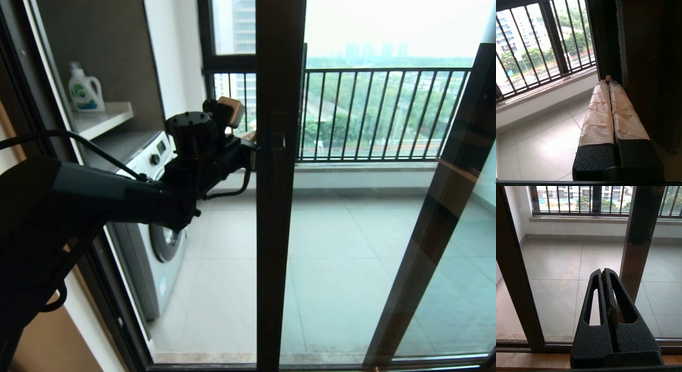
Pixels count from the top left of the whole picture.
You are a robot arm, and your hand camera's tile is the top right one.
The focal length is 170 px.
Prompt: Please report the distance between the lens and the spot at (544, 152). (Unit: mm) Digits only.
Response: 1440

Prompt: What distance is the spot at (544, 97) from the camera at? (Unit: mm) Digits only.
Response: 1815

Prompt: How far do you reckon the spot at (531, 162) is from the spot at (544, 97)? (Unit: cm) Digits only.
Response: 68.6

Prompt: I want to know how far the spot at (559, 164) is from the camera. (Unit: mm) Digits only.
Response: 1316

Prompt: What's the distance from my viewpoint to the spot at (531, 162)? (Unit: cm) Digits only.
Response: 137.3

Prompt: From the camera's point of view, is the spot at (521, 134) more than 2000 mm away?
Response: no

